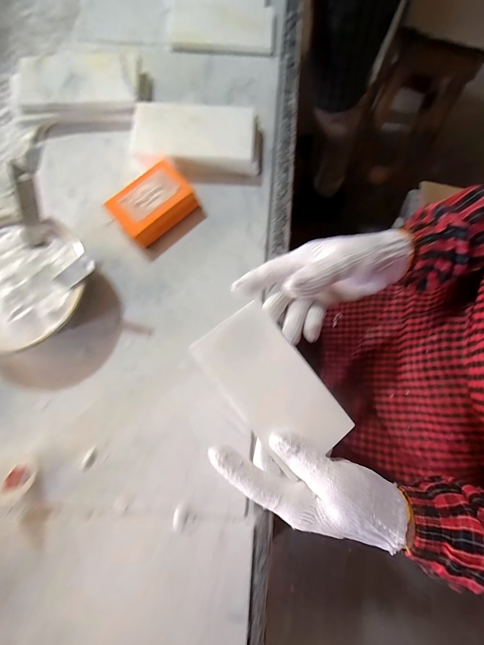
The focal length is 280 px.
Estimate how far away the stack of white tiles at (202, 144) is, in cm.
36.2
